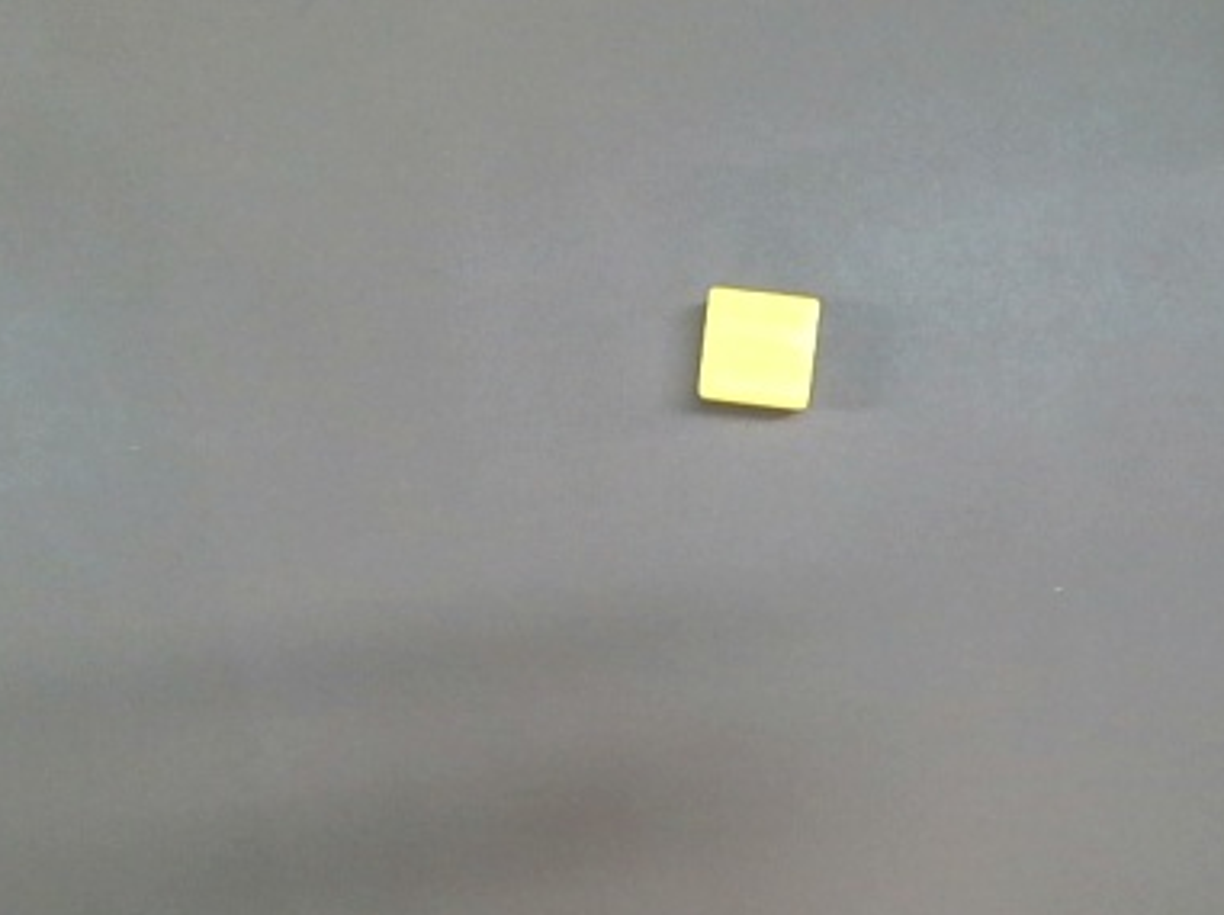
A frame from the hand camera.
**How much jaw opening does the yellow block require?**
1.9 inches

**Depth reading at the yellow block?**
21.7 inches

